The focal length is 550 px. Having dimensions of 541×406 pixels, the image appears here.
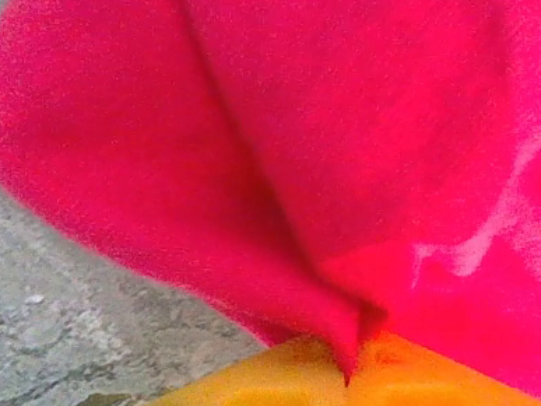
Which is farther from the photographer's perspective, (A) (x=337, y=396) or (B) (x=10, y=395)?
(B) (x=10, y=395)

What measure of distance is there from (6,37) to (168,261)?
0.127ft

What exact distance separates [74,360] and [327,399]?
0.046m

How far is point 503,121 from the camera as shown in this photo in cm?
7.5

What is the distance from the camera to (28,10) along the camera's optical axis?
0.074 metres

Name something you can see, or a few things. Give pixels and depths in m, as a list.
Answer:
- t-shirt (373, 27): 0.074 m

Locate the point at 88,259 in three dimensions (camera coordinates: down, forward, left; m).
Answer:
(0.009, 0.090, 0.028)

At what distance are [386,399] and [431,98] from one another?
41mm

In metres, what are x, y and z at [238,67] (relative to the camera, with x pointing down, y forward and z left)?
(-0.020, 0.079, 0.005)

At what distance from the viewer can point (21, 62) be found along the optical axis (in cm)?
7.6

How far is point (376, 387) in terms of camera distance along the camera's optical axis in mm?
71

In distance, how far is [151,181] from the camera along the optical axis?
0.087 m

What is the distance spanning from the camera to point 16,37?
2.96 inches

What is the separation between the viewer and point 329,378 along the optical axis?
0.074 m

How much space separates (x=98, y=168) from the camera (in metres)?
0.084

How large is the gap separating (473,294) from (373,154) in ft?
0.136
